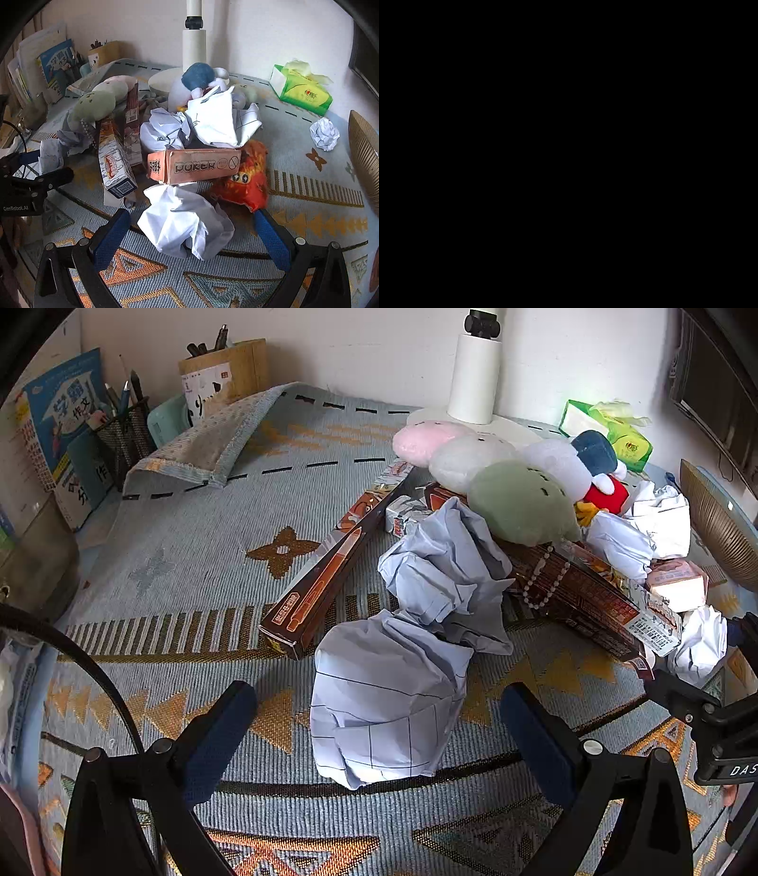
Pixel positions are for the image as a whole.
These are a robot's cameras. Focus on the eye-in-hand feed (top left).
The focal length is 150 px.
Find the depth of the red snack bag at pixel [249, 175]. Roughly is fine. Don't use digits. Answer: One hundred eight millimetres
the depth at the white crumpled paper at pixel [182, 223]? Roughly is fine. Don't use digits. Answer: Sixty-six millimetres
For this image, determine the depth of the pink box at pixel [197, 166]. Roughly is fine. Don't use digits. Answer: Eighty-six millimetres
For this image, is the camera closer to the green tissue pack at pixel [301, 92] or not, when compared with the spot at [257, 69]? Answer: Yes
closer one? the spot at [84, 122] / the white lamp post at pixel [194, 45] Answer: The spot at [84, 122]
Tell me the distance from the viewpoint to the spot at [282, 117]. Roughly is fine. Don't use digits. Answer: One hundred ninety-seven millimetres
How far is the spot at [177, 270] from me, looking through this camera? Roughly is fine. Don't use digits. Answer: Eighty-seven millimetres
